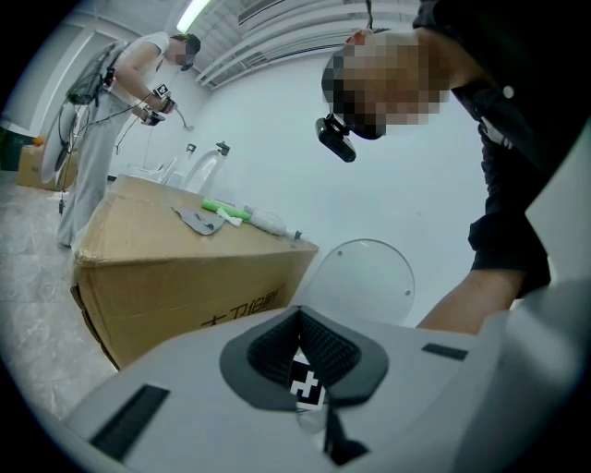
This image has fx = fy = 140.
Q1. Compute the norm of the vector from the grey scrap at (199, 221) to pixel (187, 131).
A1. Looks like 323.6 cm.

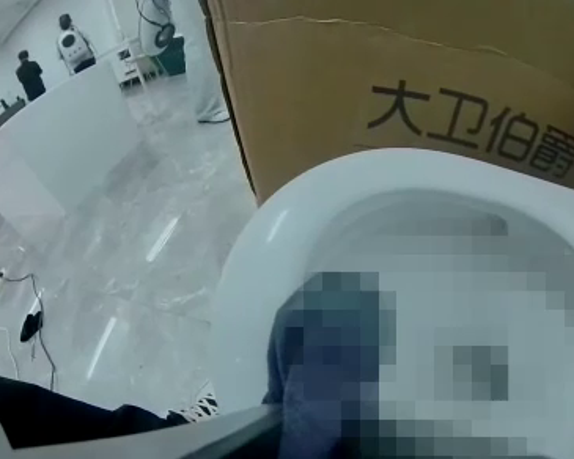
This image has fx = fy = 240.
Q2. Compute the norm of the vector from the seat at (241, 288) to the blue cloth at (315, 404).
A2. Looks like 9.4 cm.

